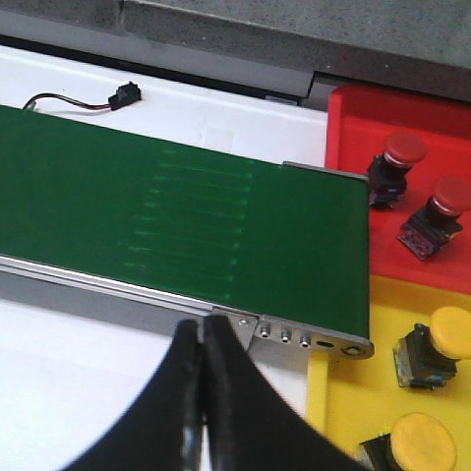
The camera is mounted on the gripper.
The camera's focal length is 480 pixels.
1. Moving your eyes upward from the bottom of the picture, which do you hit first: the red button at 455,195 or the yellow button at 423,445?
the yellow button
2. If the red button at 455,195 were pushed farther away from the gripper in the camera view, which side of the gripper would it end up on, left or right?
right
3. Of right or left, which half of the picture contains the red button at 455,195?
right
4. One statement says the yellow tray at 357,401 is right of the image centre; another says it is left. Which should be rejected, the second or the first?
the second
5. If you scatter-plot the objects' pixel coordinates on matplotlib's default y-up axes without inverting them, which of the yellow button at 423,445 or the red button at 455,195 is plotted lower?
the red button
